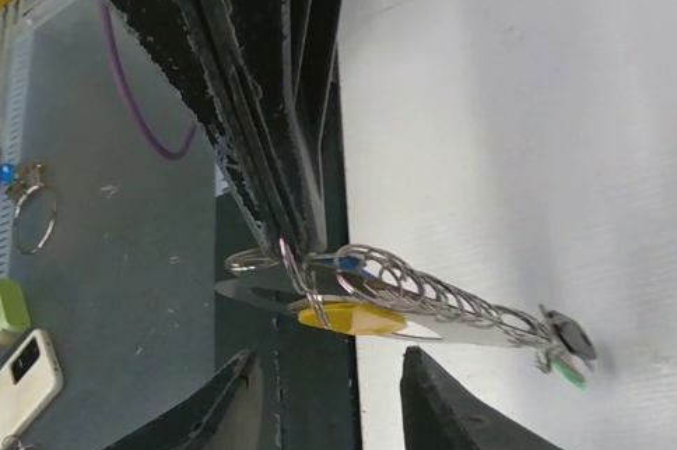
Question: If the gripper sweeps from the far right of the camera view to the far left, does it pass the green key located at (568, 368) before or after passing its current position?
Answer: Before

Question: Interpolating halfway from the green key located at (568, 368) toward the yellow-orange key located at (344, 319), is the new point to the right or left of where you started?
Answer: Left

